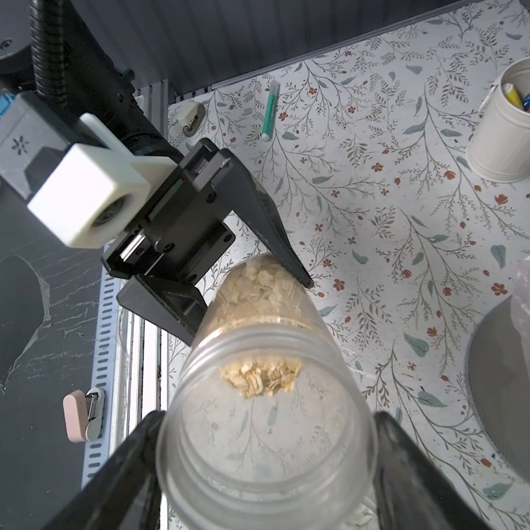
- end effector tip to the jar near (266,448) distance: 0.2 in
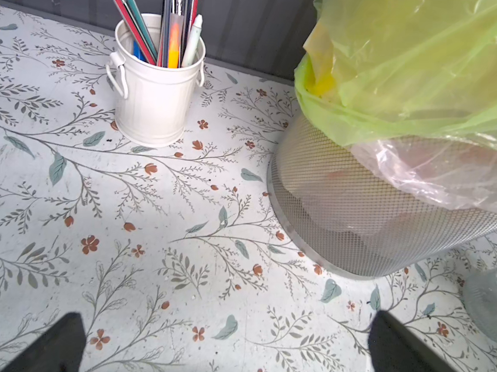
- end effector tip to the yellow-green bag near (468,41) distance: 6.6 in
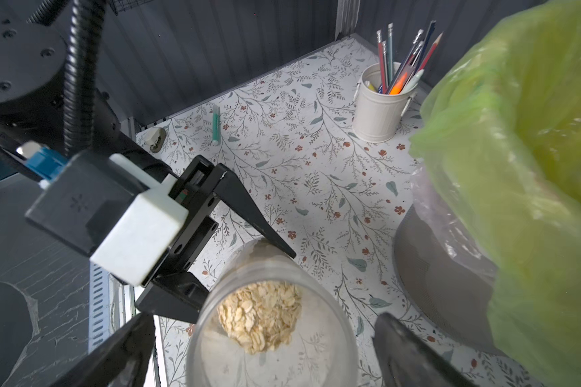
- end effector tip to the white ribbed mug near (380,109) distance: 17.2 in
